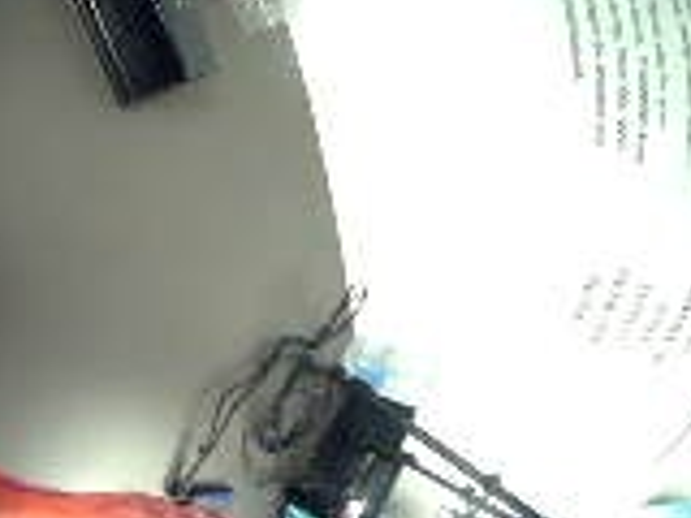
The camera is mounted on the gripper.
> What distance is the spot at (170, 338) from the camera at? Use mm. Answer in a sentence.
That's 249 mm.
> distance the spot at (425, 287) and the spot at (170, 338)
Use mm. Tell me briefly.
Best guess: 355 mm.
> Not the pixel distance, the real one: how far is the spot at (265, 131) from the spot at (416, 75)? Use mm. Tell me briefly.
170 mm
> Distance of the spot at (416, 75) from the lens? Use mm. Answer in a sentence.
The spot at (416, 75) sits about 338 mm away.
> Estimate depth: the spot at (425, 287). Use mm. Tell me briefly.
Estimated at 482 mm.
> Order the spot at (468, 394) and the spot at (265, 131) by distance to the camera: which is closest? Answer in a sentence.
I'd say the spot at (265, 131).
